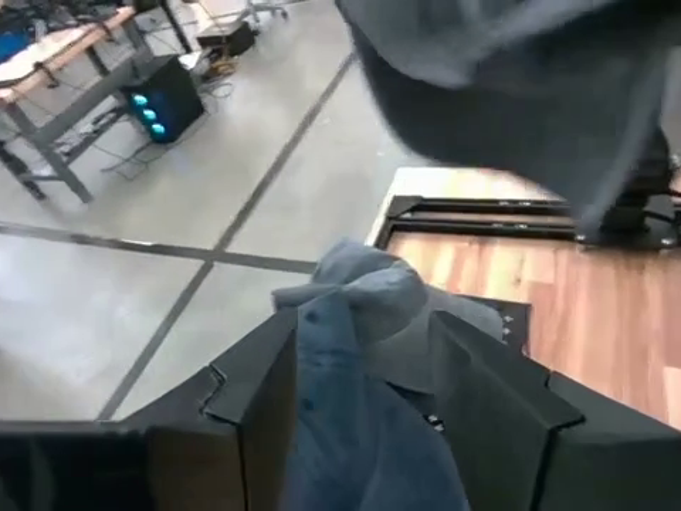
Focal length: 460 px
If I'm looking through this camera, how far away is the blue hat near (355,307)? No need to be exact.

0.39 metres

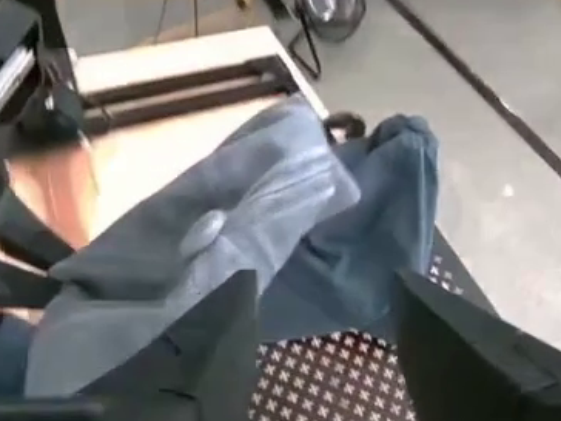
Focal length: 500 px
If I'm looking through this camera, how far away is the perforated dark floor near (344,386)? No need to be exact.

0.36 metres

